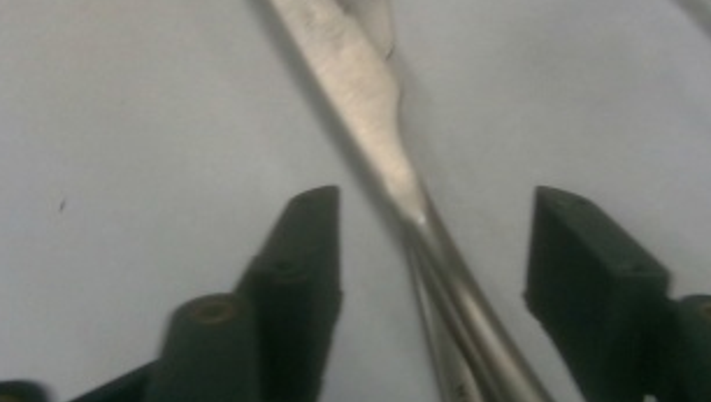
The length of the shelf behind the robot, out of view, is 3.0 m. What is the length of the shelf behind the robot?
3.0 m
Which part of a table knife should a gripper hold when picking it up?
The handle
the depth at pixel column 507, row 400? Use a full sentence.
Pixel column 507, row 400 has a depth from the camera of 141 mm.
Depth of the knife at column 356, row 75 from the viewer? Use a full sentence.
Measured from the camera, the knife at column 356, row 75 is 156 mm away.
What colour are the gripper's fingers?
The gripper's fingers are dark grey or black.
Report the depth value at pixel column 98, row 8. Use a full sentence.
The depth at pixel column 98, row 8 is 162 mm.
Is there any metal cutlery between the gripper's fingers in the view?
Yes, there is
